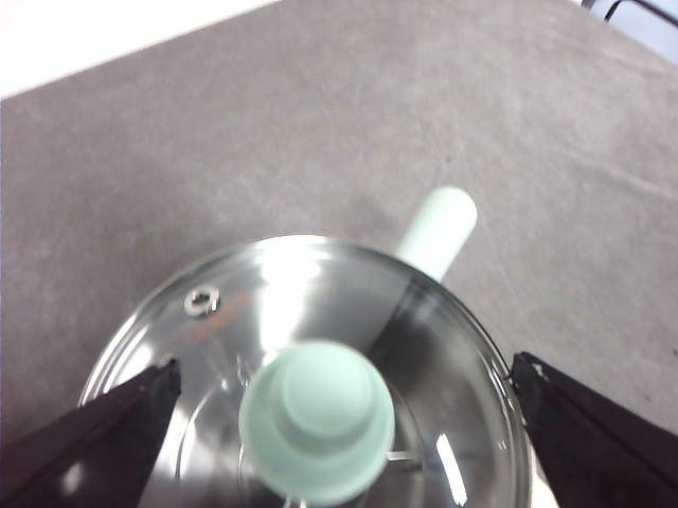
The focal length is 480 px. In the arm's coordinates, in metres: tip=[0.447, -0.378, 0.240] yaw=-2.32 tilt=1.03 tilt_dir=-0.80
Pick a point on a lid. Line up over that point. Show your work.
Lid: pixel (308, 370)
Going straight down, the gripper lands at: (343, 401)
Gap right in the picture ≈ -0.010 m
Gap up in the picture ≈ 0.008 m
Picture right, in the arm's axes = (cos(yaw), sin(yaw)) = (cos(-2.32), sin(-2.32)) = (-0.681, -0.732)
Picture up, in the arm's axes = (-sin(yaw), cos(yaw)) = (0.732, -0.681)
Move = gap right × picture right + gap up × picture up = -0.010 × (-0.681, -0.732) + 0.008 × (0.732, -0.681) = (0.013, 0.002) m
Goal = tip + move = (0.447, -0.378) + (0.013, 0.002) = (0.460, -0.376) m
Distance to move = √(0.013² + 0.002²) = 0.013 m
Lined up before moving (within 0.02 m)? 0.013 < 0.02, so yes
